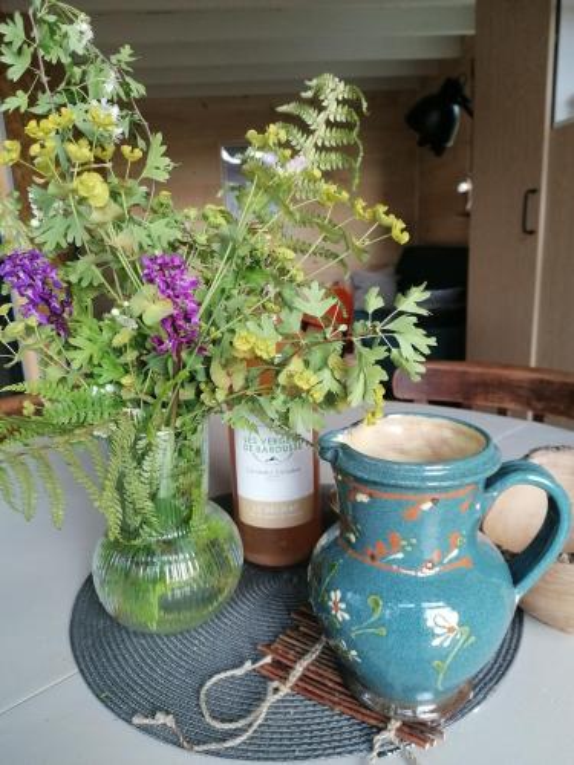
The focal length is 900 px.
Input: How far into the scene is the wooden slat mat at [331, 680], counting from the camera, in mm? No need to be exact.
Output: 706
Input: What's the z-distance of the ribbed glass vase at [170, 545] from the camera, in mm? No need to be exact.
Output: 738
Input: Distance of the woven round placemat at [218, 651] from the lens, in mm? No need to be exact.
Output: 746
